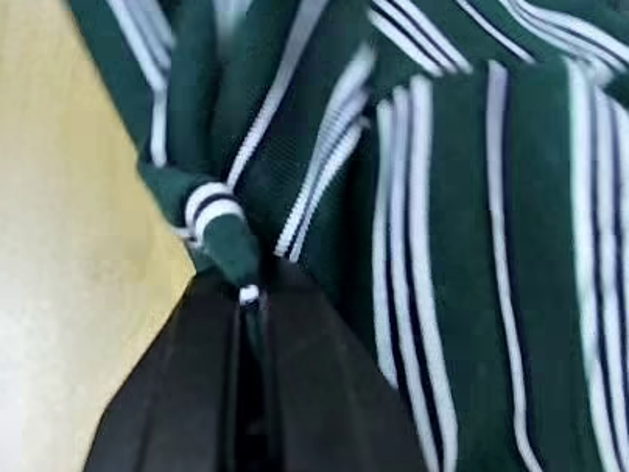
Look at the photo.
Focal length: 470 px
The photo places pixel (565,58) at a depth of 16.2 centimeters.
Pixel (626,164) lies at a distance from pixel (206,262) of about 12.6 centimeters.
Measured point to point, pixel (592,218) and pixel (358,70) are 7.8 centimeters apart.
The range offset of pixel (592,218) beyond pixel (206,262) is 5.4 centimeters.
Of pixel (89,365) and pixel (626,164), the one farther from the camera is pixel (626,164).
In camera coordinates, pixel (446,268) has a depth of 12.8 centimeters.
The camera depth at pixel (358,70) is 12.8 centimeters.
